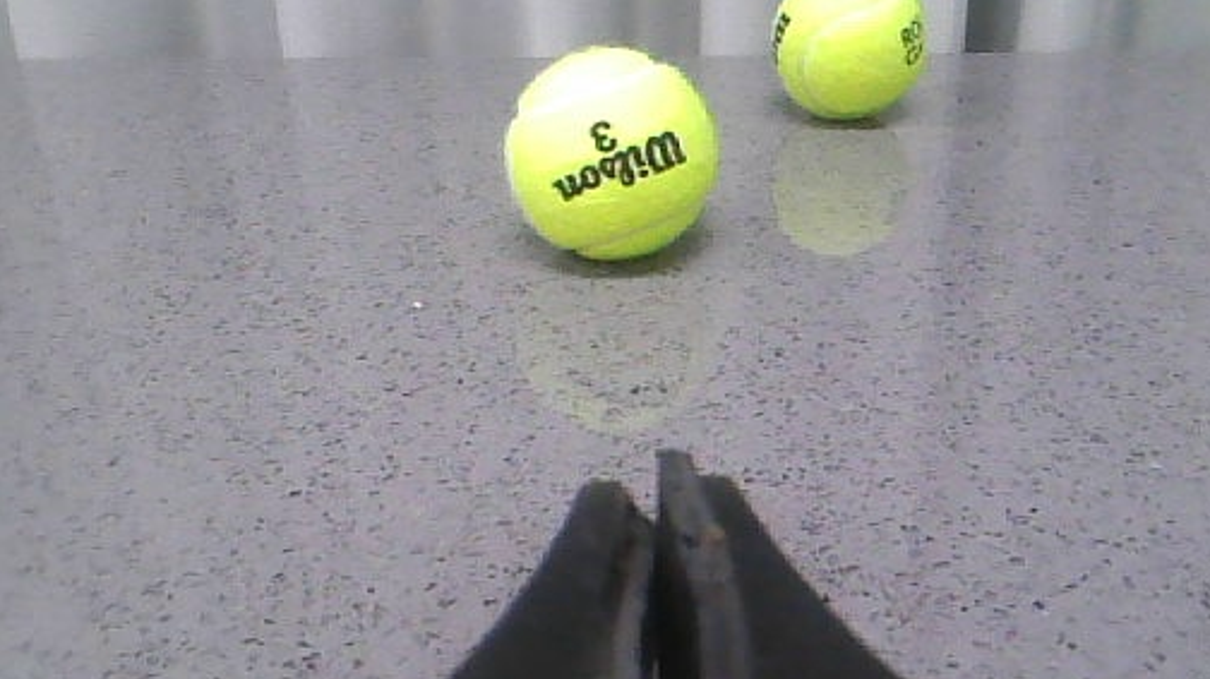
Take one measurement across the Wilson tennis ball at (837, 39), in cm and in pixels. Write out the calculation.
Physical size ≈ 6.5 cm
Opposite edges: (771, 44), (922, 34)
Size in the image = √((922 - 771)² + (44 - 34)²) = 151 px
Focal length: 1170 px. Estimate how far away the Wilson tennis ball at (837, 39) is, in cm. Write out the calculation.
Depth = focal length × physical size / size in the image = 1170 × 6.5 / 151 = 50.4 cm
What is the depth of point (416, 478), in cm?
27.9
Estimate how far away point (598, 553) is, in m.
0.10
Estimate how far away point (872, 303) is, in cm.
35.9
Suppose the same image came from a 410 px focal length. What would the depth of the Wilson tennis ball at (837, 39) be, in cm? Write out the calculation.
Depth = focal length × physical size / size in the image = 410 × 6.5 / 151 = 17.6 cm
